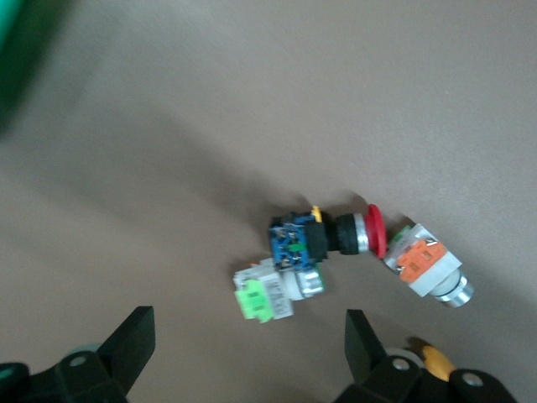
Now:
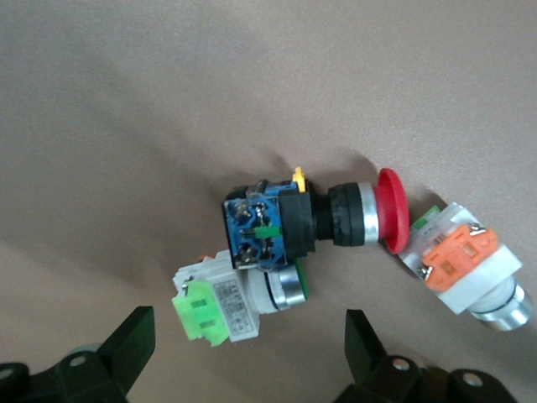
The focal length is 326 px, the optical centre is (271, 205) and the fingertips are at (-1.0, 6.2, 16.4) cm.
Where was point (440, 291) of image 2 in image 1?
[409, 282]
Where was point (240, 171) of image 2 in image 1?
[275, 206]
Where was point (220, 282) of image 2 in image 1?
[266, 280]
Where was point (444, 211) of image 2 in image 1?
[412, 229]
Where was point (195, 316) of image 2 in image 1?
[250, 303]
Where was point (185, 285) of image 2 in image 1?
[242, 283]
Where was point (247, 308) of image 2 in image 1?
[284, 296]
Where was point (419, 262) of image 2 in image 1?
[395, 263]
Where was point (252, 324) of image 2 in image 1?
[288, 307]
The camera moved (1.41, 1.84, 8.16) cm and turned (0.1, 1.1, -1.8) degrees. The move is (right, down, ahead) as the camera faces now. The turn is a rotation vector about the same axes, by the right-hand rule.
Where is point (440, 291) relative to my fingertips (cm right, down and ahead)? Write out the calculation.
Match in image 1: (409, 282)
Lens distortion: small
With the camera's turn undone = (409, 282) rotated by (-0.1, -1.1, 1.8) degrees = (399, 286)
Disparity in x = 399 - 440 = -41 px
Pixels from centre = 399 - 271 = 128 px
Depth = (focal length * move right - pixels from centre * move ahead) / disparity = (326 * 1.41 - 128 * 8.16) / (-41) = (459.66 - 1044.48) / (-41) = -584.82 / (-41) = 14.3 cm
Right of the camera = (x - centre x) * depth / focal length = (440 - 271) * 14.3 / 326 = 7.4 cm
Down from the camera = (y - centre y) * depth / focal length = (291 - 205) * 14.3 / 326 = 3.8 cm
Offset = (right, down, depth) - fingertips = (7.4, 3.8, 14.3) - (-1.0, 6.2, 16.4) = (8.4, -2.4, -2.1) cm
Would closing now pinch that exact spot? no
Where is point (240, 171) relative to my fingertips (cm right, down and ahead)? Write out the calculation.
Match in image 1: (275, 206)
Lens distortion: small
With the camera's turn undone = (275, 206) rotated by (-0.1, -1.1, 1.8) degrees = (269, 207)
Disparity in y = 207 - 171 = 36 px
Pixels from centre = 207 - 205 = 2 px
Depth = (focal length * move down - pixels from centre * move ahead) / disparity = (326 * 1.84 - 2 * 8.16) / 36 = (599.84 - 16.32) / 36 = 583.52 / 36 = 16.2 cm
Right of the camera = (x - centre x) * depth / focal length = (240 - 271) * 16.2 / 326 = -1.5 cm
Down from the camera = (y - centre y) * depth / focal length = (171 - 205) * 16.2 / 326 = -1.7 cm
Offset = (right, down, depth) - fingertips = (-1.5, -1.7, 16.2) - (-1.0, 6.2, 16.4) = (-0.5, -7.9, -0.2) cm
Would closing now pinch that exact spot? no
